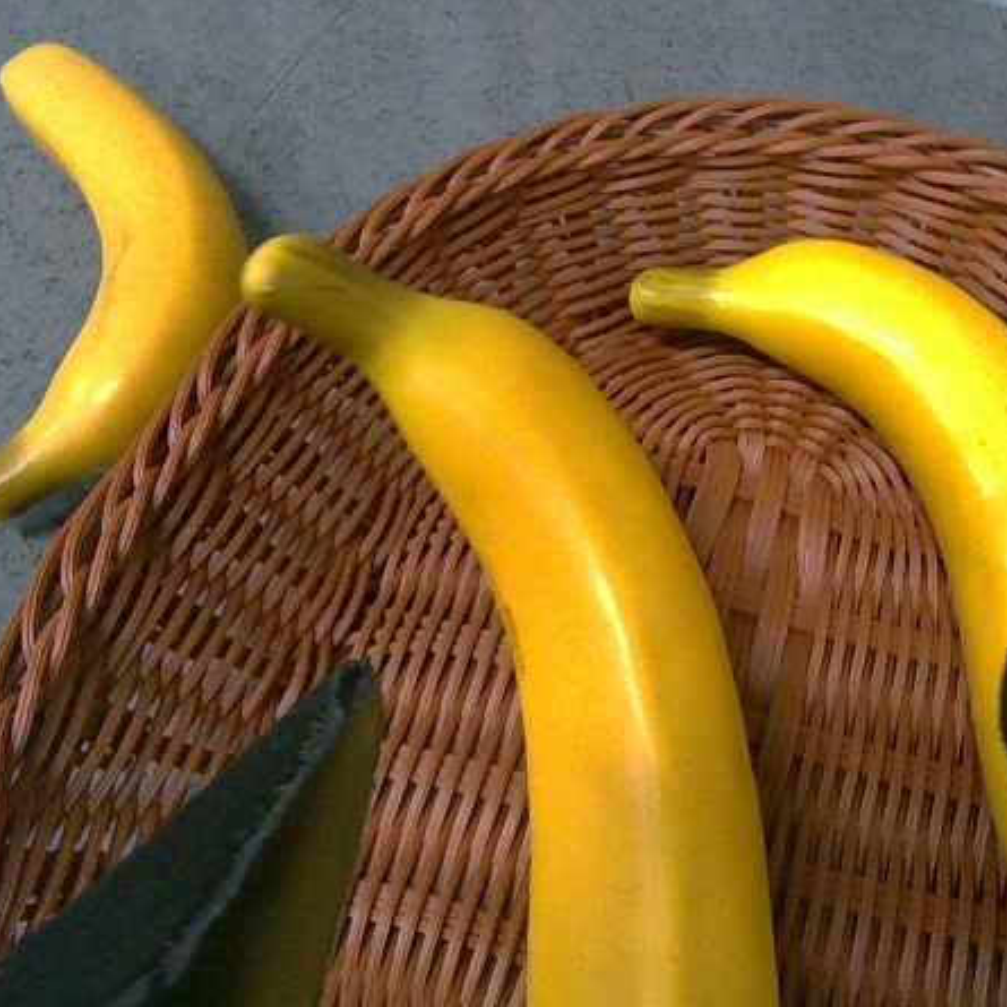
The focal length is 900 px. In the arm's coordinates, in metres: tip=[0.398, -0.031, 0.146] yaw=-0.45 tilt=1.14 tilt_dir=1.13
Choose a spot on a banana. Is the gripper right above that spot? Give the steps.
Banana: at (569, 603)
Where the gripper would land: (637, 805)
Error right in the image ≈ -0.011 m
Error up in the image ≈ 0.032 m
Image right, in the arm's axes = (cos(yaw), sin(yaw)) = (cos(-0.45), sin(-0.45)) = (0.900, -0.435)
Image up, in the arm's axes = (-sin(yaw), cos(yaw)) = (0.435, 0.900)
Move = error right * image right + error up * image up = -0.011 * (0.900, -0.435) + 0.032 * (0.435, 0.900) = (0.004, 0.034) m
Goal = tip + move = (0.398, -0.031) + (0.004, 0.034) = (0.402, 0.003) m
Length of the move = sqrt(0.004^2 + 0.034^2) = 0.034 m
Lined up (within 0.02 m)? 0.034 >= 0.02, so no
